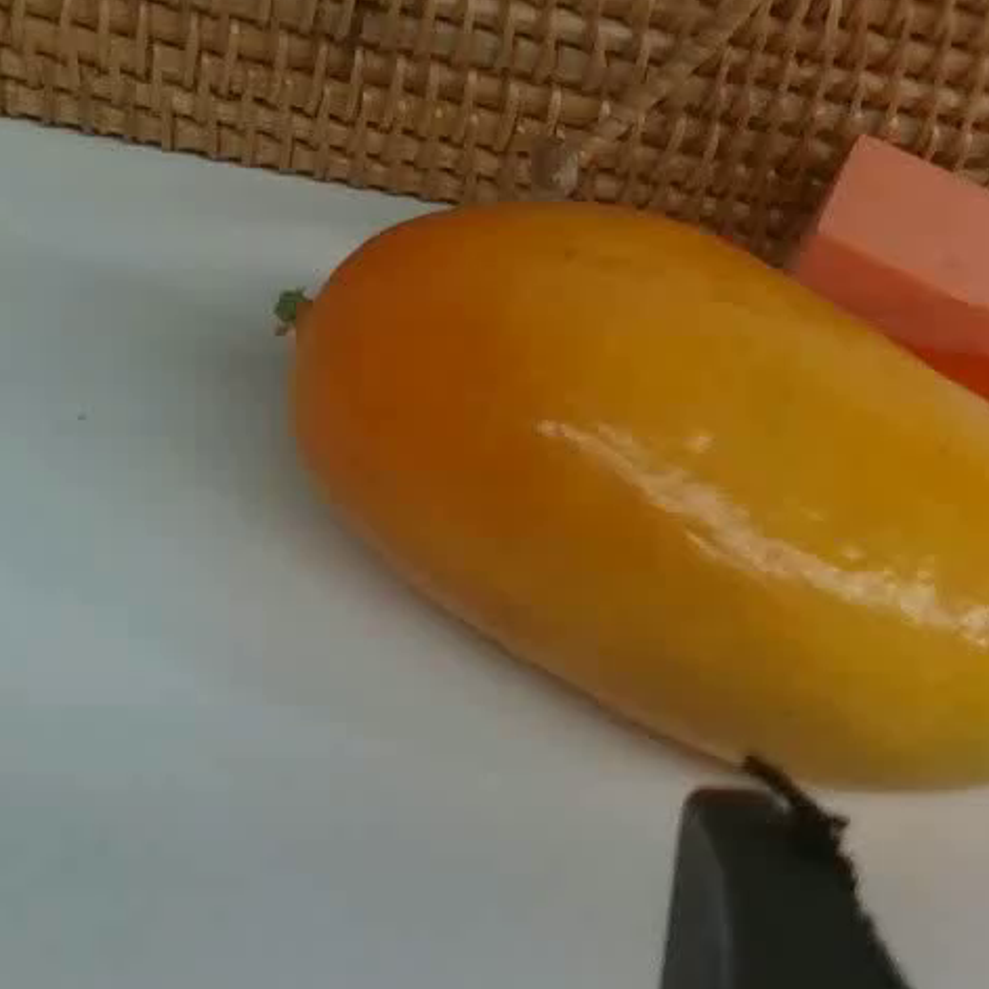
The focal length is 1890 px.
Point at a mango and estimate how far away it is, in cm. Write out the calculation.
Pixel: (710, 496)
Edge pixels: (598, 700), (836, 312)
Span in the image = √((836 - 598)² + (700 - 312)²) = 455 px
Actual span ≈ 6.0 cm
Distance from the camera = focal length · actual span / span in the image = 1890 · 6.0 / 455 = 24.9 cm
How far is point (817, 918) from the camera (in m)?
0.098
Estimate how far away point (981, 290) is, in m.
0.293
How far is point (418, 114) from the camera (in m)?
0.314
